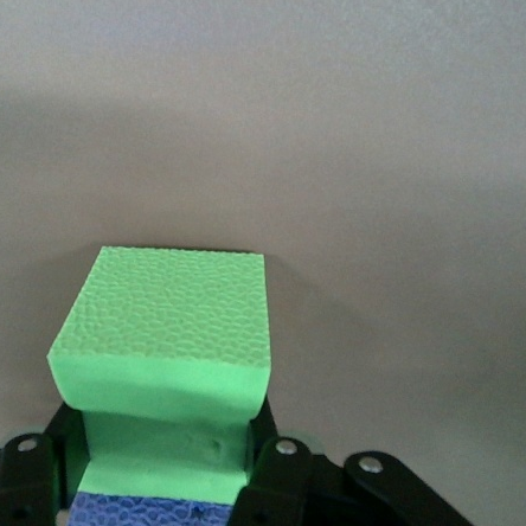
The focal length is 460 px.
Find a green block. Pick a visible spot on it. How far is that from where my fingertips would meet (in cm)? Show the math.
Where the fingertips would meet: at (169, 420), depth ~ 16.4 cm
Green block: at (161, 348), depth ~ 11.6 cm
Forward = object depth - fingertip depth = 11.6 - 16.4 = -4.8 cm
Right of the fingertips ~ 0.1 cm
Down from the fingertips ~ -3.6 cm
Straight-line distance = sqrt(forward**2 + right**2 + down**2) = sqrt((-4.8)**2 + 0.1**2 + (-3.6)**2) = 6.0 cm
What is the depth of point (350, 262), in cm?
16.9
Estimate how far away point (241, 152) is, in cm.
15.7
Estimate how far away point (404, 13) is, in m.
0.137
